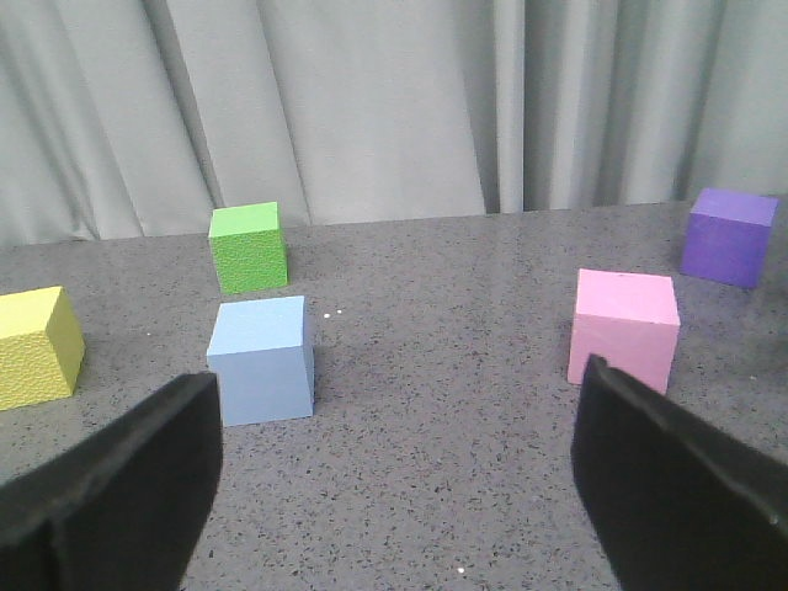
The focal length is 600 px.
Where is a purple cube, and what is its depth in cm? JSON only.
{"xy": [729, 228], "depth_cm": 49.9}
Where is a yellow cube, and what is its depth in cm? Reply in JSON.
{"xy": [42, 345], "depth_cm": 42.1}
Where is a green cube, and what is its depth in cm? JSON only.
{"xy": [248, 243], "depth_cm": 53.5}
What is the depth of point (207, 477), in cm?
9.8
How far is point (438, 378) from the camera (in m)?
0.437
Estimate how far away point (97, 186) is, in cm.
65.5
